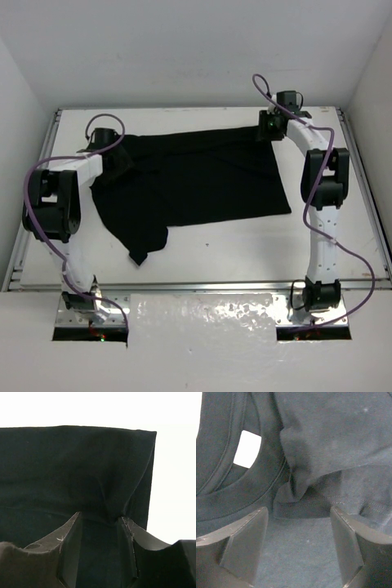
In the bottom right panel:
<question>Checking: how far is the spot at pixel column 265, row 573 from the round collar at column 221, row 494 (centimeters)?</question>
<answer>Best guess: 10.5 cm.</answer>
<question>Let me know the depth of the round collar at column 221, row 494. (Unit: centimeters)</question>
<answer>Somewhere near 15.6 cm.</answer>
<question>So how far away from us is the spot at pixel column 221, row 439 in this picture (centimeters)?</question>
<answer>Maybe 14.3 cm.</answer>
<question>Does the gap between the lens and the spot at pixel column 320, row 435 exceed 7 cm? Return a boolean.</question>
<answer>True</answer>
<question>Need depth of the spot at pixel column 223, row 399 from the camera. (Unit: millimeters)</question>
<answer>It's 136 mm away.</answer>
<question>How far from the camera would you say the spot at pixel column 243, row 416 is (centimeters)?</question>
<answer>I'd say 14.2 cm.</answer>
